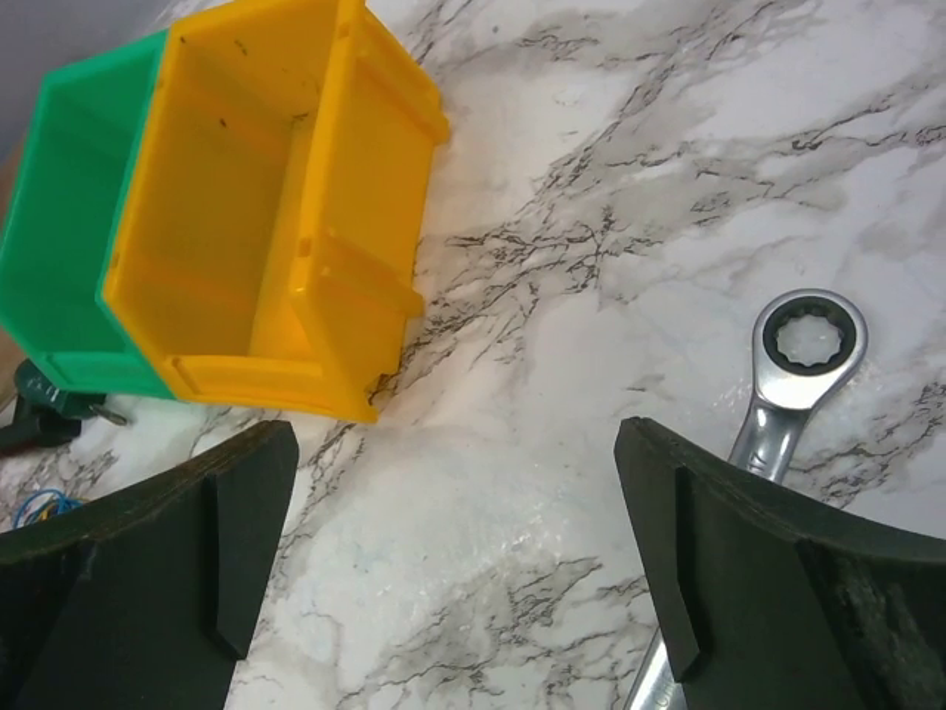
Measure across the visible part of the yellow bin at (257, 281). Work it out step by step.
Real size ≈ 13.1 cm
Opposite edges: (133, 179), (420, 221)
Size in pixels = sqrt((420 - 133)^2 + (221 - 179)^2) = 290 px
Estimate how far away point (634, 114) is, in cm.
24.2
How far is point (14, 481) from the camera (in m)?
0.412
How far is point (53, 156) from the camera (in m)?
0.334
